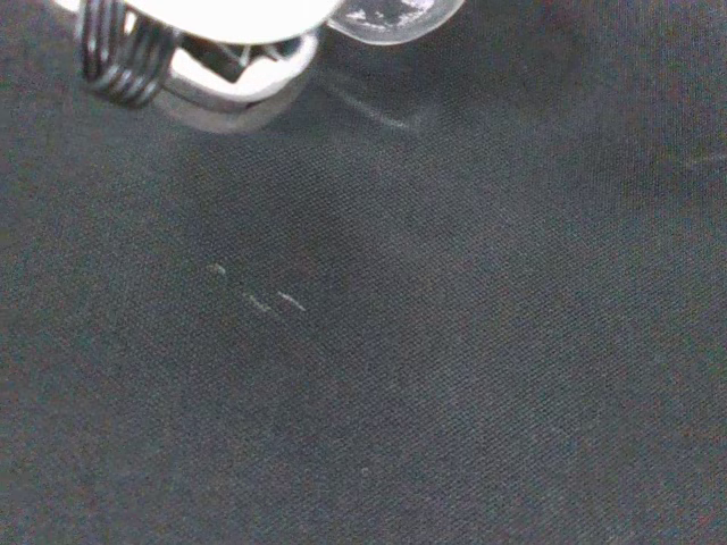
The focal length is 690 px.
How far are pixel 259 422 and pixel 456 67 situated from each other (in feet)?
0.289

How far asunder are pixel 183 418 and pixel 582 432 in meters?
0.077

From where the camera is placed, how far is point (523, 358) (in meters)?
0.140

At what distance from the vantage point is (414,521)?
0.419ft

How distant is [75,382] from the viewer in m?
0.123

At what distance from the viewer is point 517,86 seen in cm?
15.7

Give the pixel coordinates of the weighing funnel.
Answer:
[392, 15]

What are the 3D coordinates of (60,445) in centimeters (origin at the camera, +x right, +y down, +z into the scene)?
(-5.2, 3.0, 12.0)

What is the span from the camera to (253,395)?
12.8cm

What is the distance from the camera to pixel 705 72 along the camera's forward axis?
0.554 feet

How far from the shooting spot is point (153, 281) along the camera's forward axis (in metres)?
0.130

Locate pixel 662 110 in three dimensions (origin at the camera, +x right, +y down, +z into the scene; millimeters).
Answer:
(69, -38, 163)

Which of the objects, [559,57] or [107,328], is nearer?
[107,328]

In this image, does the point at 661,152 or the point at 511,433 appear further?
the point at 661,152

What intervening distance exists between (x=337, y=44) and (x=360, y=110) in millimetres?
16

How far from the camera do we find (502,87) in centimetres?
15.6
